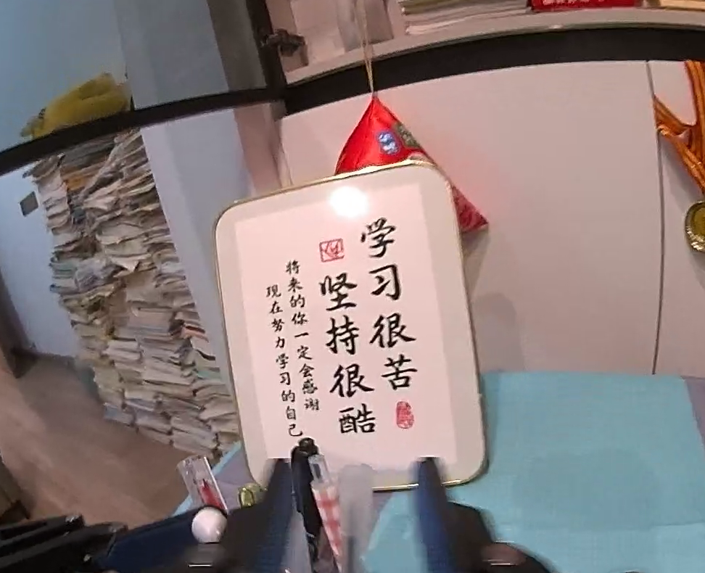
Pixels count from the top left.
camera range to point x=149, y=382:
122.7 centimetres
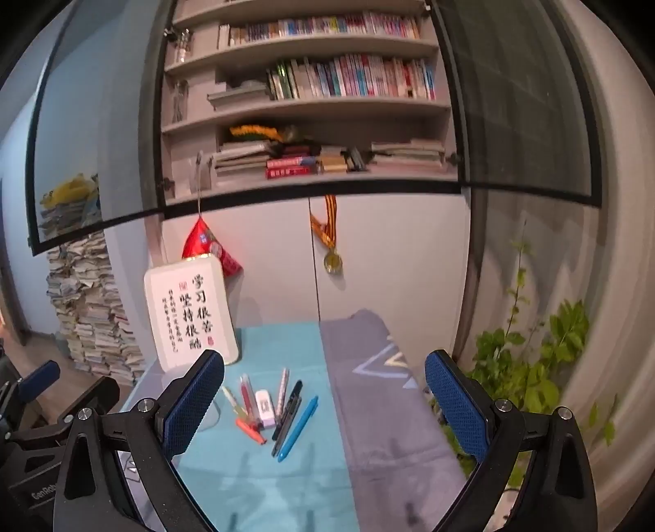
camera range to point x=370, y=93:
72.6 centimetres
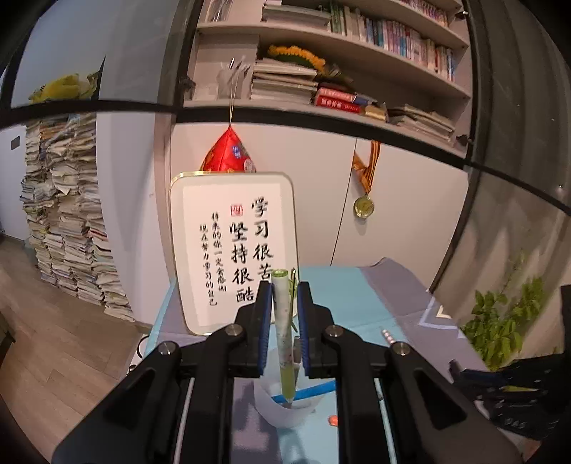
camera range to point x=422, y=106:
74.5 centimetres
